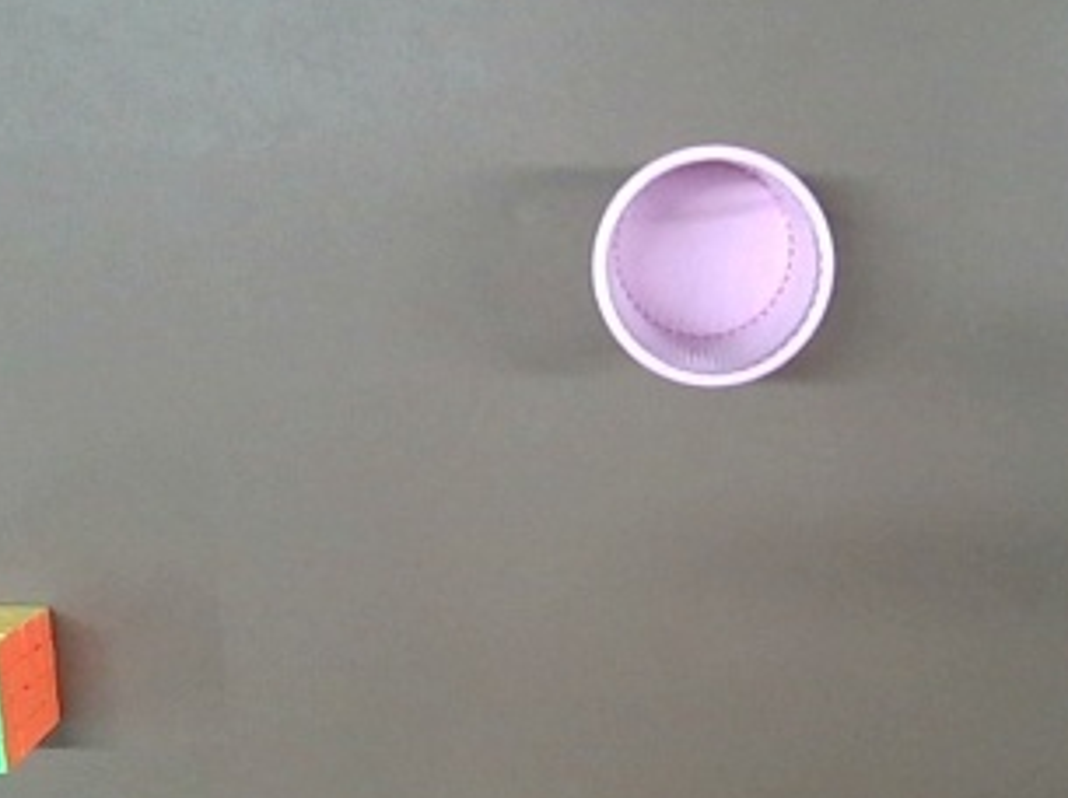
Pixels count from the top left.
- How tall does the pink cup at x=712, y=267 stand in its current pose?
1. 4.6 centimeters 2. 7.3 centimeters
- 2
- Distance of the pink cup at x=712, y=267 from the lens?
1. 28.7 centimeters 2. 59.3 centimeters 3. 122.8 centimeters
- 2
